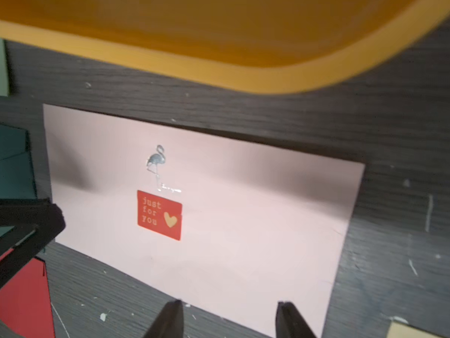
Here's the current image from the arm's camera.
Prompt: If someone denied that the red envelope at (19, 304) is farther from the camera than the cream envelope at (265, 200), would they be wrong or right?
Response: wrong

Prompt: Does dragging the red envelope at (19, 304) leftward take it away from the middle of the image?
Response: yes

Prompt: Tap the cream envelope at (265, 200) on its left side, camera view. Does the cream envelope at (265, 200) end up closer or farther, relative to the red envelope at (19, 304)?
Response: farther

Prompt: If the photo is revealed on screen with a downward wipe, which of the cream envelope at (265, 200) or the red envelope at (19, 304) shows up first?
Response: the cream envelope

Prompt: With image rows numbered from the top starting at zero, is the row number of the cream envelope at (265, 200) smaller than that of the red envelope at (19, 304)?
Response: yes

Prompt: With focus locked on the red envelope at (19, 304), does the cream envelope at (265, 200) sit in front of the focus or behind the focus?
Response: in front of the focus

